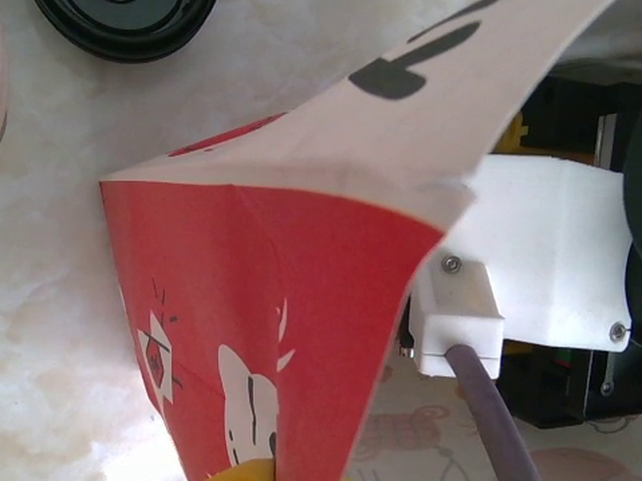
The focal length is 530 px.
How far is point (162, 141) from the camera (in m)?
0.284
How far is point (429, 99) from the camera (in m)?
0.066
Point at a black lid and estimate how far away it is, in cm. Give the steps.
Position in the image: (127, 18)
Opposite edges: (47, 17), (205, 17)
Span in pixels = 205 - 47 = 158 px
Actual span ~ 7.2 cm
Depth = focal length * actual span / span in pixels = 530 * 7.2 / 158 = 24.2 cm
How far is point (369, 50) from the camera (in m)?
0.321
